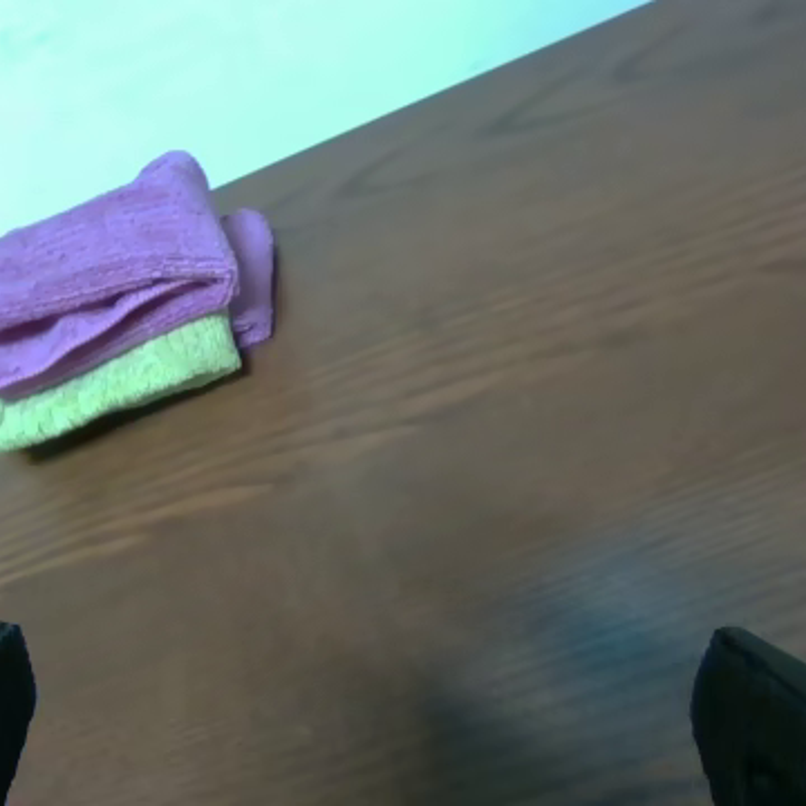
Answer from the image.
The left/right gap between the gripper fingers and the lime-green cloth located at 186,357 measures 8.6 cm to the left.
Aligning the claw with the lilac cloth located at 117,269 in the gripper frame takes 11.7 cm to the left and 2.6 cm down.
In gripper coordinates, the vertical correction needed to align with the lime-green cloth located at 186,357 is 7.0 cm down.
